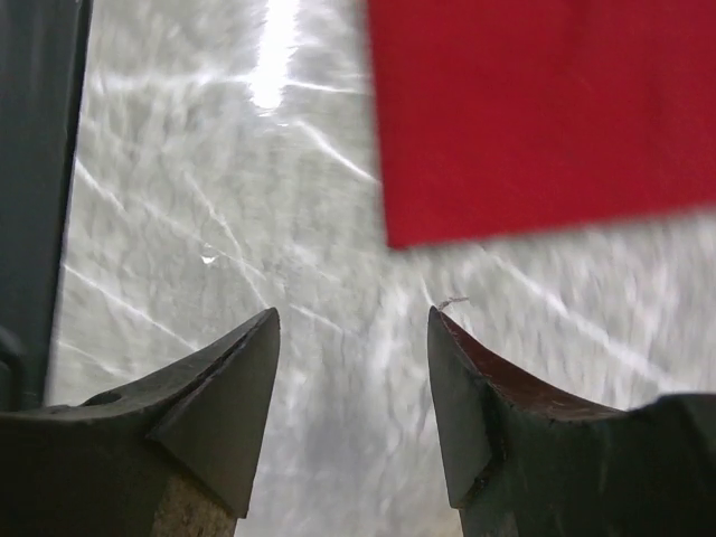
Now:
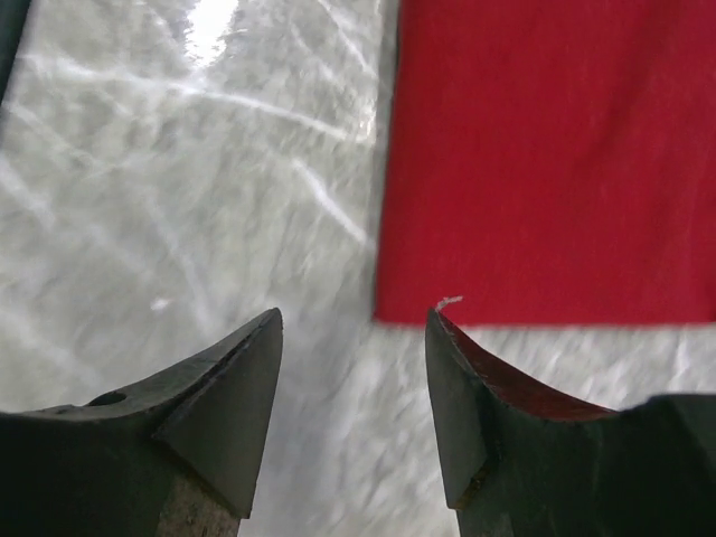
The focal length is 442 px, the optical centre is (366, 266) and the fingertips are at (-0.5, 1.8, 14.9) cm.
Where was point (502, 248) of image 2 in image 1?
[494, 159]
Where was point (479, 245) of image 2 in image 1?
[471, 160]
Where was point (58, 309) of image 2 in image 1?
[134, 275]
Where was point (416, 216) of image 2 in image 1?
[407, 144]
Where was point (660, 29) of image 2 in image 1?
out of view
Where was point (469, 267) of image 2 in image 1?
[465, 183]
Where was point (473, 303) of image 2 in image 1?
[477, 215]
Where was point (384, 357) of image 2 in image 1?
[408, 284]
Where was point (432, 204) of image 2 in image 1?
[419, 130]
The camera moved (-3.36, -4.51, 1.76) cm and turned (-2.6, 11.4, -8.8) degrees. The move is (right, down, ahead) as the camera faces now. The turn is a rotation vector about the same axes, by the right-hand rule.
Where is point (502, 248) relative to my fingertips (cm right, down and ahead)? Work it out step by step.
Match in image 1: (494, 159)
Lens distortion: small
Without the rotation = (494, 159) rotated by (2.6, -11.4, 8.8) degrees = (420, 156)
Shift in y = 156 - 248 = -92 px
Pixels from centre = 156 - 266 = -110 px
Depth = (focal length × move down - pixels from centre × move ahead) / shift = (442 × (-4.51) - (-110) × 1.76) / (-92) = (-1993.42 - (-193.6)) / (-92) = -1799.82 / (-92) = 19.6 cm
Right of the camera = (x - centre x) × depth / focal length = (502 - 366) × 19.6 / 442 = 6.0 cm
Down from the camera = (y - centre y) × depth / focal length = (248 - 266) × 19.6 / 442 = -0.8 cm
From the fingertips = (right, down, depth) - fingertips = (6.0, -0.8, 19.6) - (-0.5, 1.8, 14.9) = (6.5, -2.6, 4.7) cm
If I closed now, would that point be between the fingertips? no
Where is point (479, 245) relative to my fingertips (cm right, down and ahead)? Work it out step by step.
Match in image 1: (471, 160)
Lens distortion: small
Without the rotation = (471, 160) rotated by (2.6, -11.4, 8.8) degrees = (398, 153)
Shift in y = 153 - 245 = -92 px
Pixels from centre = 153 - 266 = -113 px
Depth = (focal length × move down - pixels from centre × move ahead) / shift = (442 × (-4.51) - (-113) × 1.76) / (-92) = (-1993.42 - (-198.88)) / (-92) = -1794.54 / (-92) = 19.5 cm
Right of the camera = (x - centre x) × depth / focal length = (479 - 366) × 19.5 / 442 = 5.0 cm
Down from the camera = (y - centre y) × depth / focal length = (245 - 266) × 19.5 / 442 = -0.9 cm
From the fingertips = (right, down, depth) - fingertips = (5.0, -0.9, 19.5) - (-0.5, 1.8, 14.9) = (5.5, -2.7, 4.6) cm
If I closed now, would that point be between the fingertips? no
